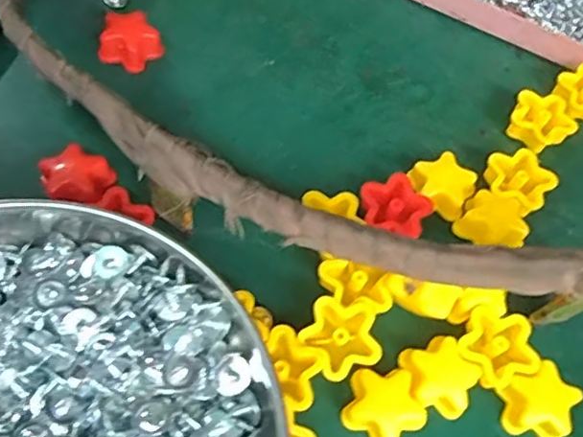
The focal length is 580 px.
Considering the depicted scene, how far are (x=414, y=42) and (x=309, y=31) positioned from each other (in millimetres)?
50

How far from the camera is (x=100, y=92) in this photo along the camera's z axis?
0.568 feet

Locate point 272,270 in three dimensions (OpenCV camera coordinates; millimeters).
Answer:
(-7, 19, 213)

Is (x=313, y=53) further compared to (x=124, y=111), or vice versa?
(x=313, y=53)

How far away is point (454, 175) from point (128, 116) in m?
0.124

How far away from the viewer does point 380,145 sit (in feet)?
0.802

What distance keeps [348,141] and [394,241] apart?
3.67 inches

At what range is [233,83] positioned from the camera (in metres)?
0.250

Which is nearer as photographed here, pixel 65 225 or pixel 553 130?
pixel 65 225

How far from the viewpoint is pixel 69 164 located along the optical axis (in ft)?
0.694

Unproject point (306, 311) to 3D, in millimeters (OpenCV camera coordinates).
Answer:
(5, 33, 206)

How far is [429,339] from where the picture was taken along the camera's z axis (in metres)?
0.205

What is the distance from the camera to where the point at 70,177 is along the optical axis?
0.208 m

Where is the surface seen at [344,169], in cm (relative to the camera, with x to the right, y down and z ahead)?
(2.2, -2.0, 23.9)

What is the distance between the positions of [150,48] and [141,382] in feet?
0.491

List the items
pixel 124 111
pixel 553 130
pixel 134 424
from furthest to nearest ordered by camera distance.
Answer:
pixel 553 130 → pixel 124 111 → pixel 134 424

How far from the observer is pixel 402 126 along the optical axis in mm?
250

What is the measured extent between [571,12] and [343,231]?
7.84 inches

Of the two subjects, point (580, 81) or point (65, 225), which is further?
point (580, 81)

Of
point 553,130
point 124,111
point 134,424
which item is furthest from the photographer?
point 553,130

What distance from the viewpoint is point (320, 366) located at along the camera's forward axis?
0.613 ft

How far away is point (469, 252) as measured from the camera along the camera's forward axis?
0.524ft

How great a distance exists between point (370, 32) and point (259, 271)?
0.133 metres
